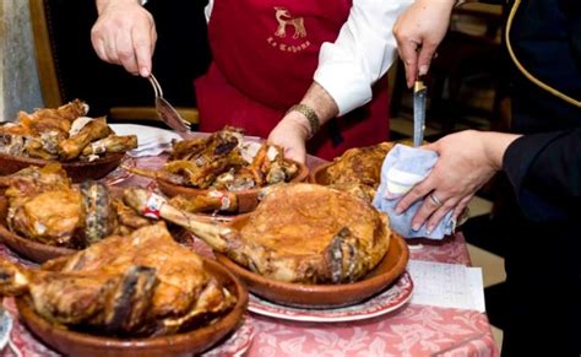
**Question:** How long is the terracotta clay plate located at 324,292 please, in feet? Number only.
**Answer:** 0.8

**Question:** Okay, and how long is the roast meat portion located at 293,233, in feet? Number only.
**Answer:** 1.2

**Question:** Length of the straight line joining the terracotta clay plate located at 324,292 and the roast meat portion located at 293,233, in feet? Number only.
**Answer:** 0.4

